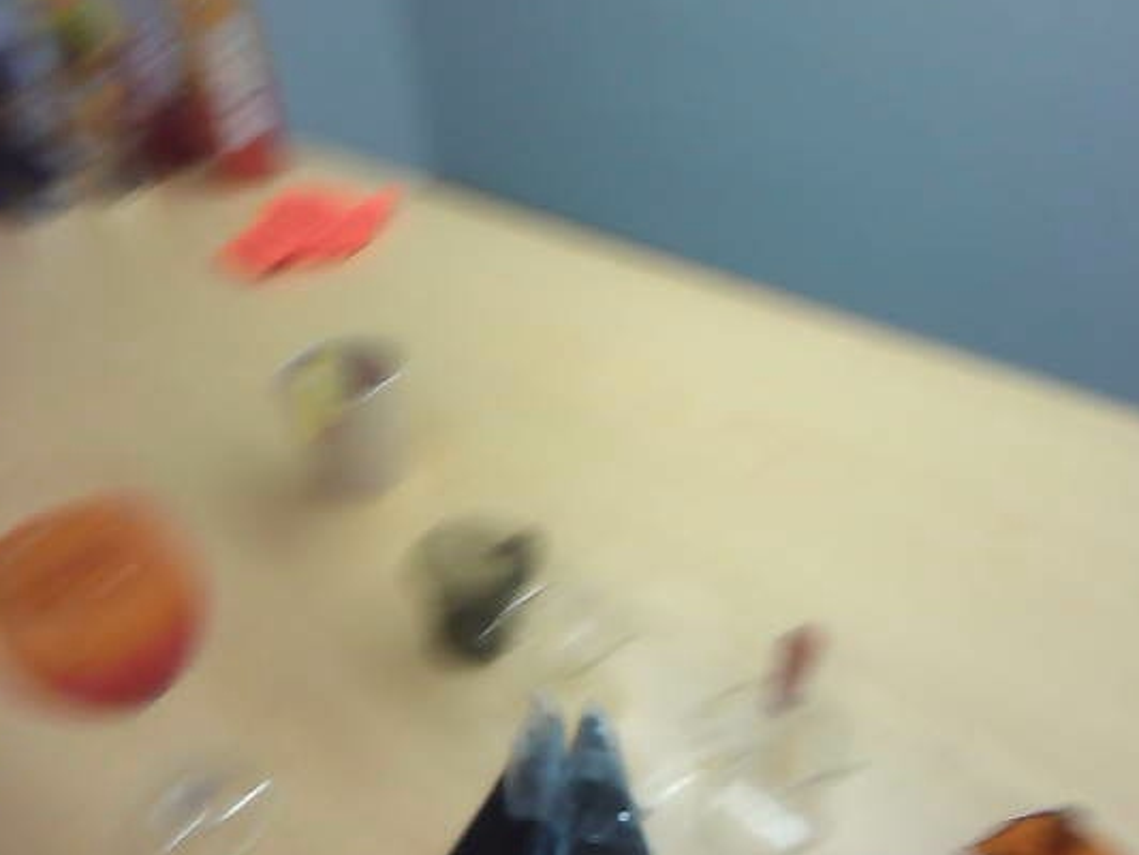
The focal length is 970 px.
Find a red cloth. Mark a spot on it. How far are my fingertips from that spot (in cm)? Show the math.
Where the fingertips would meet: pixel (571, 734), depth: about 9.6 cm
Red cloth: pixel (304, 225), depth: about 100.2 cm
Ahead = object depth - fingertip depth = 100.2 - 9.6 = 90.6 cm
Right of the fingertips: about -35.9 cm
Down from the fingertips: about -17.1 cm
Total distance = sqrt(ahead^2 + right^2 + down^2) = sqrt(90.6^2 + (-35.9)^2 + (-17.1)^2) = 98.9 cm
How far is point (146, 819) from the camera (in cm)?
46.6
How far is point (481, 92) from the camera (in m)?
2.20
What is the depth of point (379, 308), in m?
0.91
